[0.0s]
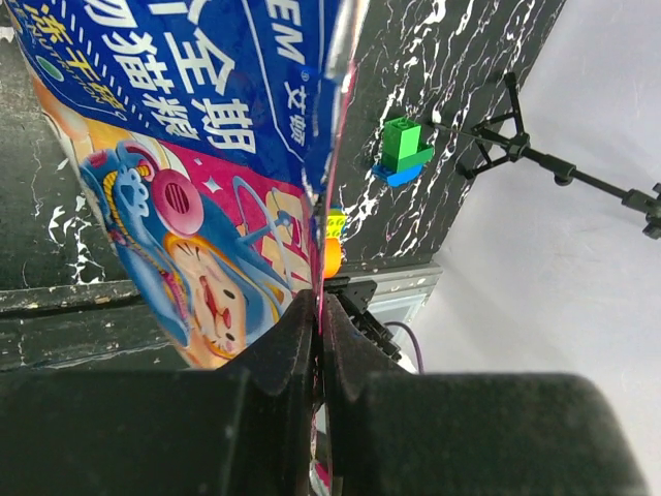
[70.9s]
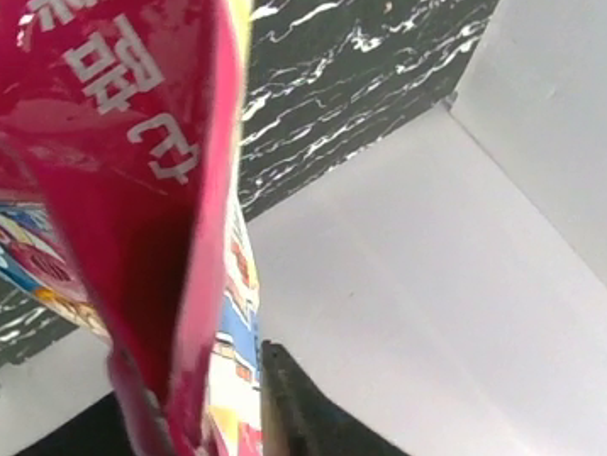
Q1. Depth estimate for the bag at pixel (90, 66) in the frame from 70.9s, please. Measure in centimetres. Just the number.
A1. 10.1

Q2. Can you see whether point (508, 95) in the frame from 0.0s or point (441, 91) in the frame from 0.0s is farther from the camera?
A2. point (508, 95) in the frame from 0.0s

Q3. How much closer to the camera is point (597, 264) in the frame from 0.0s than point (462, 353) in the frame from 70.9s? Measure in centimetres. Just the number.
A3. 28.5

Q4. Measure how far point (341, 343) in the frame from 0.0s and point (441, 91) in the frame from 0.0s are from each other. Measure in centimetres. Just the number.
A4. 52.2

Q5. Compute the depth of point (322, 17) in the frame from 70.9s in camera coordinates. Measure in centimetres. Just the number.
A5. 60.4

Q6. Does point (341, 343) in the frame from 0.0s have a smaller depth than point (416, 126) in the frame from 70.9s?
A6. Yes

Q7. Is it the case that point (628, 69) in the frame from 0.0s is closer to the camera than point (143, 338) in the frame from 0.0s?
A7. No

